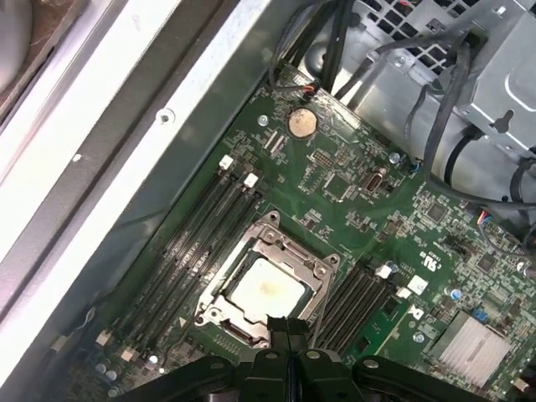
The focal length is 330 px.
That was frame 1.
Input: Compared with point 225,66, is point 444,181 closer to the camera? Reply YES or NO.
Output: NO
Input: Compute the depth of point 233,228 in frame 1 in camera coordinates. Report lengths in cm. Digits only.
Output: 24.3
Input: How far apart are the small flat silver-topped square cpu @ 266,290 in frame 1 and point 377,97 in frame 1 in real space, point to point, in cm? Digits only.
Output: 17.2
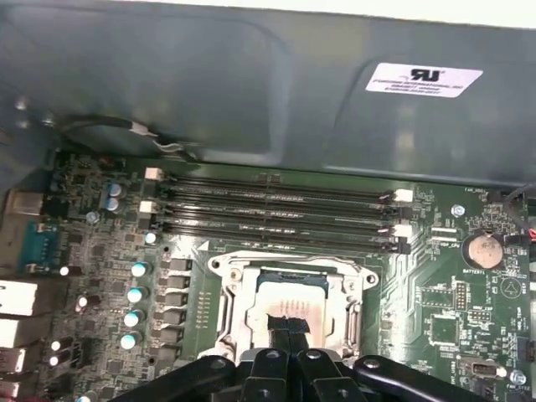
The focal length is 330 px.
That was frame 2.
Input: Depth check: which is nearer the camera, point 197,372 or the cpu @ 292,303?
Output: point 197,372
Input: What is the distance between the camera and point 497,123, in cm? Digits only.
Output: 12.7
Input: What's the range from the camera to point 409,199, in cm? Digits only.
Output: 19.2
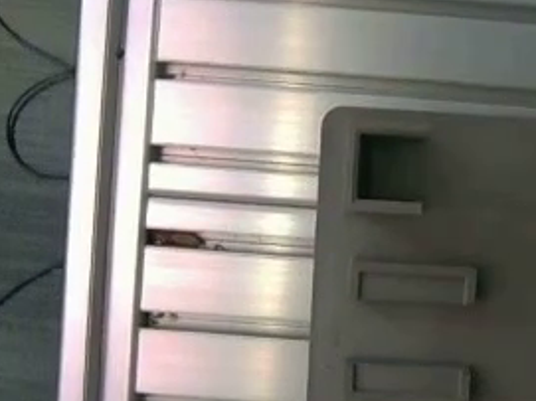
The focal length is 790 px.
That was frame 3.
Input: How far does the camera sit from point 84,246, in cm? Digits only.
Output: 38.8
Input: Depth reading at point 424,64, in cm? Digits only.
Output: 36.3
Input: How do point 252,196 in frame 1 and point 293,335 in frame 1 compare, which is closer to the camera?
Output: point 293,335 in frame 1
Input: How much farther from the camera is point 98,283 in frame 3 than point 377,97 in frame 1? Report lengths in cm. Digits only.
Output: 13.0
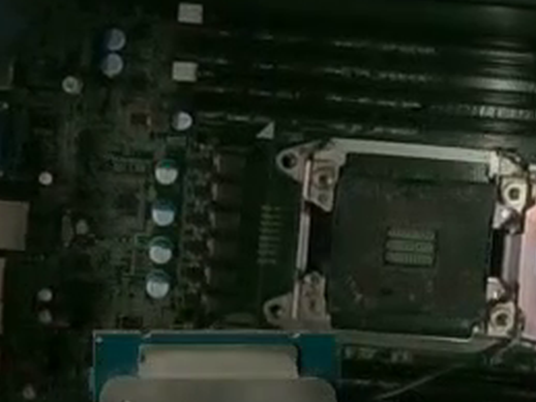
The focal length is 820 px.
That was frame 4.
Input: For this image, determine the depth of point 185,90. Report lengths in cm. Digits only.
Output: 29.9
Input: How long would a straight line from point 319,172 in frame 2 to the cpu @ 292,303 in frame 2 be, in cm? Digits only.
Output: 8.3
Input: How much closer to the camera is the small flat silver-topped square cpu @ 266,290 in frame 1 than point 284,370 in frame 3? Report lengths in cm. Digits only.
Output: 13.4
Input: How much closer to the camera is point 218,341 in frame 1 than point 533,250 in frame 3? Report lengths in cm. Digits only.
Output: 10.0
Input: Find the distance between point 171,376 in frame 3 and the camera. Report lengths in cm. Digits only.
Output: 38.5
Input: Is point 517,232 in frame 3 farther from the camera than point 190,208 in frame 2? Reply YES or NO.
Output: YES
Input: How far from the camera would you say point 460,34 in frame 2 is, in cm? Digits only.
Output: 8.1
